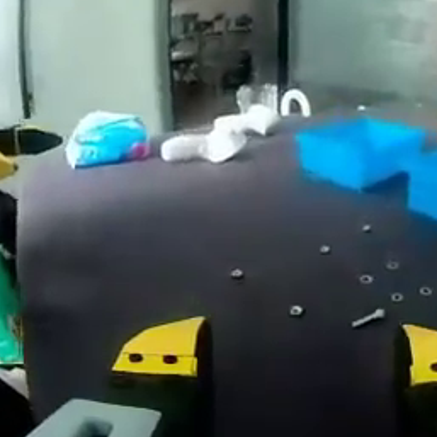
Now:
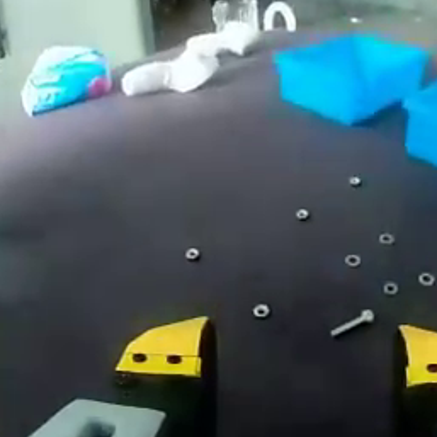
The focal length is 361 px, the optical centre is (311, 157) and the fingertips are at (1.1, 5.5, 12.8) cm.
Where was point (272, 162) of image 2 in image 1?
[296, 215]
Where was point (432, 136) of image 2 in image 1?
[429, 193]
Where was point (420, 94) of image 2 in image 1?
[419, 158]
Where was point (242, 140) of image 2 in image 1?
[269, 199]
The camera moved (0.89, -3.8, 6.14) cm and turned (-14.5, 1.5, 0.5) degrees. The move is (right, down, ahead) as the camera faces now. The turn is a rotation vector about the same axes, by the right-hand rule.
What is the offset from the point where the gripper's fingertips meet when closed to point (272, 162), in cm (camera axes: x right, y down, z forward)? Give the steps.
In image 1: (296, 215)
Lens distortion: small
With the camera's turn undone = (296, 215) rotated by (14.5, -1.5, -0.5) degrees = (287, 123)
Parallax in y = 123 - 162 = -39 px
Pixels from centre = 123 - 157 = -34 px
Depth = (focal length * move down - pixels from centre * move ahead) / parallax = (361 * (-3.8) - (-34) * 6.14) / (-39) = (-1371.8 - (-208.76)) / (-39) = -1163.04 / (-39) = 29.8 cm
Right of the camera = (x - centre x) * depth / focal length = (272 - 311) * 29.8 / 361 = -3.2 cm
Down from the camera = (y - centre y) * depth / focal length = (162 - 157) * 29.8 / 361 = 0.4 cm
From the fingertips = (right, down, depth) - fingertips = (-3.2, 0.4, 29.8) - (1.1, 5.5, 12.8) = (-4.3, -5.1, 17.0) cm
If I closed now, would that point be between the fingertips? no
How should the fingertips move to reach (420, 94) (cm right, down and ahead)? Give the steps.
In image 1: (419, 158)
Lens distortion: too large to triangulate
Depth: about 31.7 cm
Right of the camera: about 10.0 cm
Down from the camera: about -5.8 cm
From the fingertips = (right, down, depth) - fingertips = (10.0, -5.8, 31.7) - (1.1, 5.5, 12.8) = (8.9, -11.3, 18.9) cm
If I closed now, would that point be between the fingertips? no
